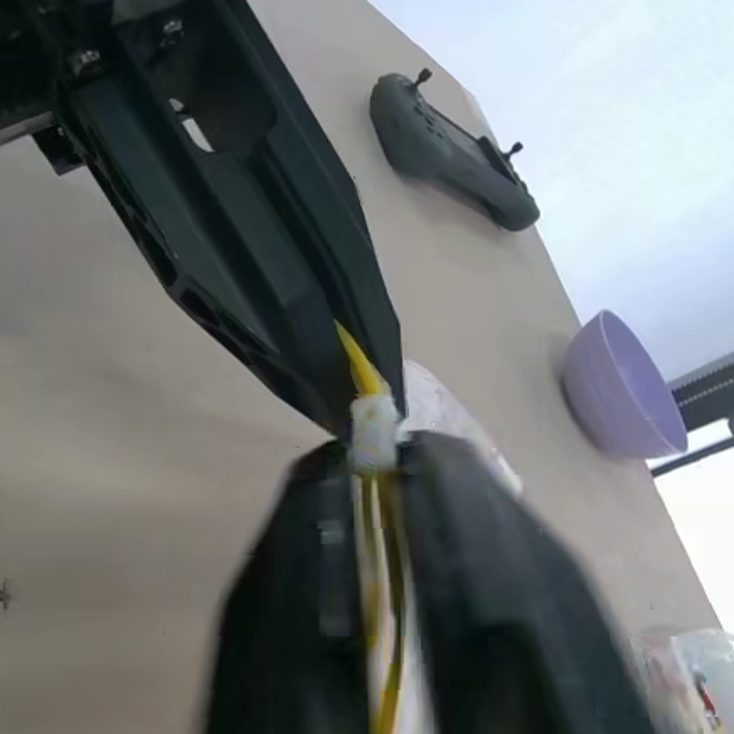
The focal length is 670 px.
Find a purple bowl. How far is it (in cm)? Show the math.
Position in the image: (620, 398)
Edge pixels: (580, 330), (653, 457)
Apparent size = √((653 - 580)² + (457 - 330)²) = 146 px
Real size ≈ 10.6 cm
Distance = focal length · real size / apparent size = 670 · 10.6 / 146 = 48.6 cm
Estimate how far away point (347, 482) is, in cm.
8.7
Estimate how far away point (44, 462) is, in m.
0.180
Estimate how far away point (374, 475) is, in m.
0.091
